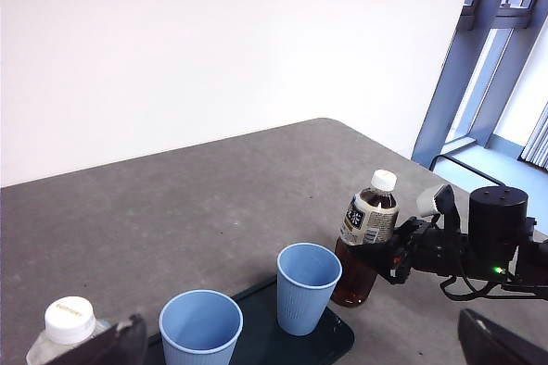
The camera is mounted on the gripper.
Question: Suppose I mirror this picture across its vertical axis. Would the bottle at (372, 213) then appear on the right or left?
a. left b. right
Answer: a

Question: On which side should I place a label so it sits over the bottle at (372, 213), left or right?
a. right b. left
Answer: a

